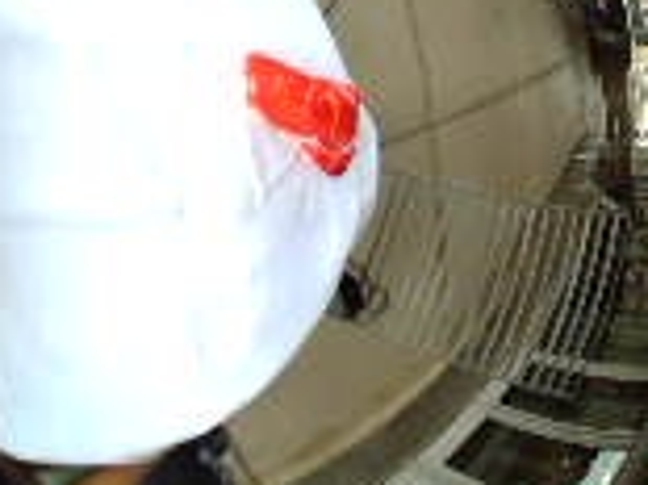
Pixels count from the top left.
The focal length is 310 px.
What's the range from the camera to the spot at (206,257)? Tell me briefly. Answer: About 0.34 meters from the camera.
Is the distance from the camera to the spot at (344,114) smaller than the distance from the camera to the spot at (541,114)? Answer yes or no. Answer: Yes
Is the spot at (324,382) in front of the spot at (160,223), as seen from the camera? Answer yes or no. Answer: No
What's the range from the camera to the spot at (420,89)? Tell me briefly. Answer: About 1.57 meters from the camera.
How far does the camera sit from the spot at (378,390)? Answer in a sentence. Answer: That's 2.20 meters.
